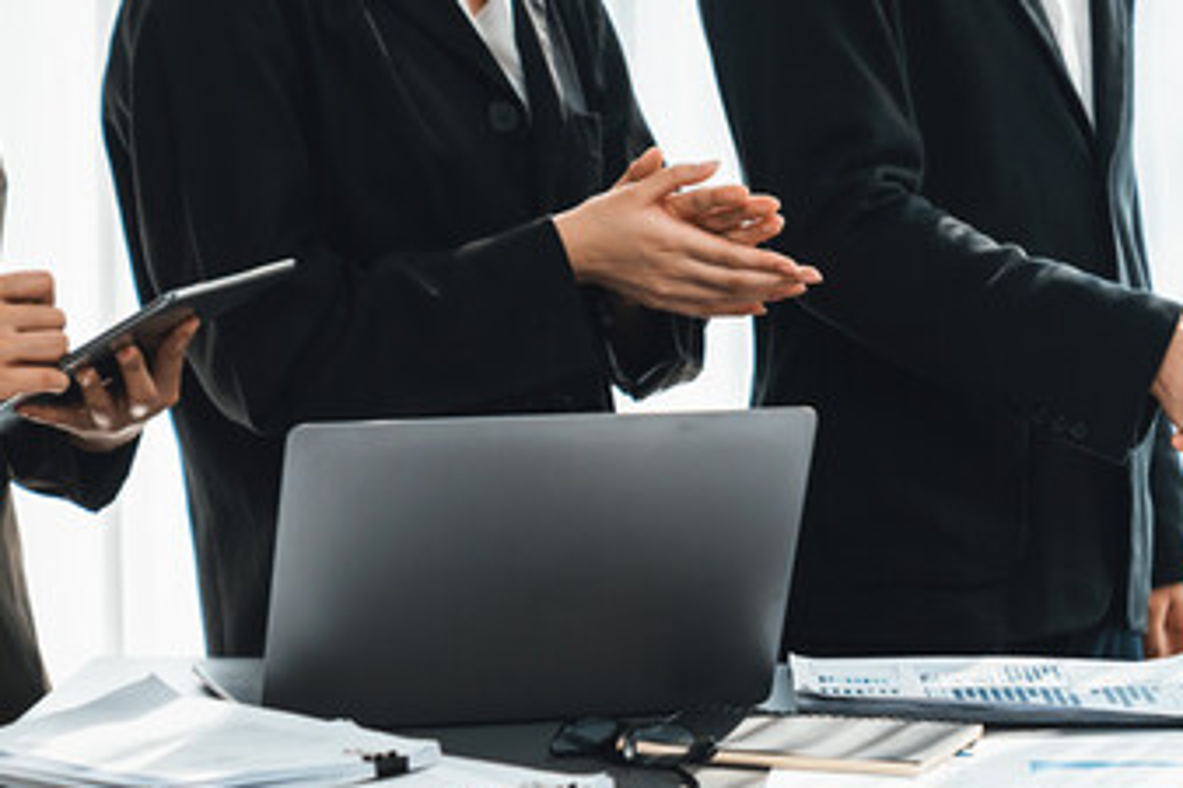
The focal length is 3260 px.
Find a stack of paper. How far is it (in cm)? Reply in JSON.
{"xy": [155, 754], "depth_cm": 181.9}
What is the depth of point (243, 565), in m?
2.272
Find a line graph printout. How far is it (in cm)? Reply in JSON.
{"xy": [1065, 772], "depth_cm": 186.3}
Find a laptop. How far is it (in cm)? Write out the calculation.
Pixel: (533, 565)
Opposite edges: (274, 593), (799, 530)
Size in the image = √((799 - 274)² + (593 - 530)²) = 529 px
Physical size ≈ 31.6 cm
Distance = focal length × physical size / size in the image = 3260 × 31.6 / 529 = 194.7 cm
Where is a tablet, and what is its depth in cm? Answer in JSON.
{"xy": [120, 337], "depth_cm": 200.5}
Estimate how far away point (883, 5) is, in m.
2.309
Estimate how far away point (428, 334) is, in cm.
218.1
